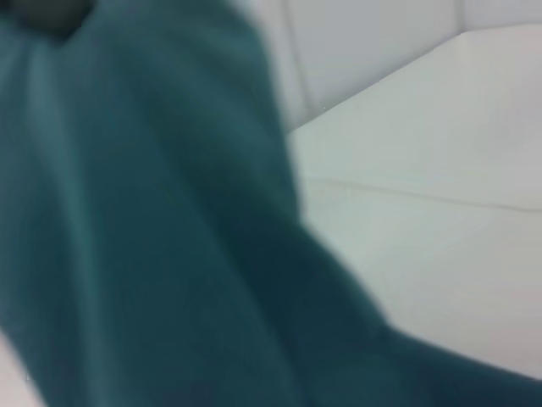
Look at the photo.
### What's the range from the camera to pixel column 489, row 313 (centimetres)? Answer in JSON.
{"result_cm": 31.8}

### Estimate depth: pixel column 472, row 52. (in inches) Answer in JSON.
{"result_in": 35.7}

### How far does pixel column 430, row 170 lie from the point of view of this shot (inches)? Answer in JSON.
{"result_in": 20.7}

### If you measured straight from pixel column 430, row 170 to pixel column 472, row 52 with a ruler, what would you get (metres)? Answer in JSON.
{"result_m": 0.482}

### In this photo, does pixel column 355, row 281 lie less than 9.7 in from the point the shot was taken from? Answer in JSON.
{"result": false}

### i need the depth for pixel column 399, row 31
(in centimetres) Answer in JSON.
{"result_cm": 94.3}

